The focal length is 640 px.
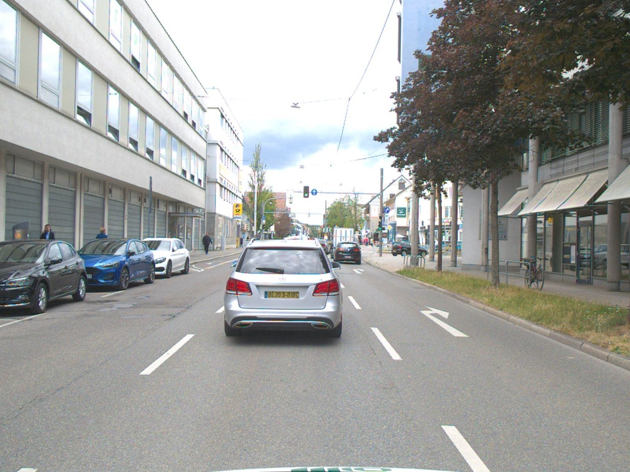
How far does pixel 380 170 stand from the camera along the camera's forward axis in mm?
58589

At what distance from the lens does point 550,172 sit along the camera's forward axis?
27.7 metres

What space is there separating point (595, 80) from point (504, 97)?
3.20 metres

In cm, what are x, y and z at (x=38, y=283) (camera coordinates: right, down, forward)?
(-558, 92, 1278)

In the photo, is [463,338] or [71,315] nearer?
[463,338]

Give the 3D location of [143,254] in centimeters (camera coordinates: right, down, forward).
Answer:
(-547, 56, 2025)

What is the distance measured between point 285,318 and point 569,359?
4036 mm

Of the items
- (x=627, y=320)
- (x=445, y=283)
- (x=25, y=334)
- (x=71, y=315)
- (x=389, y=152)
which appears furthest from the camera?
(x=389, y=152)

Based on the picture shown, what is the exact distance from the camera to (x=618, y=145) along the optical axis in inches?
811

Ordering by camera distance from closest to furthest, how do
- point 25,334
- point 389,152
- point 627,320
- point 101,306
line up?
1. point 25,334
2. point 627,320
3. point 101,306
4. point 389,152

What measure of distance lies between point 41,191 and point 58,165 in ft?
4.31

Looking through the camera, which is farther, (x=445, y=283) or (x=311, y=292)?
(x=445, y=283)

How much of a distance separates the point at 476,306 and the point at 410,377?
9.12 meters

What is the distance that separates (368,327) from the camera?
11.1 m

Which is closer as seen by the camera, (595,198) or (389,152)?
(595,198)

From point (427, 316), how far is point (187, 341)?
570 cm

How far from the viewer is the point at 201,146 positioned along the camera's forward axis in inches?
2043

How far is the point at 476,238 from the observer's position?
3847 centimetres

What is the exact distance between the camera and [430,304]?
53.4 ft

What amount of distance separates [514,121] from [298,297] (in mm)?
10409

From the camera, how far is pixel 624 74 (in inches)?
471

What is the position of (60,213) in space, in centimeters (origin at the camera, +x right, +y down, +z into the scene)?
(-997, -85, 2477)

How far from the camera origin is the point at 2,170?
20.0 metres
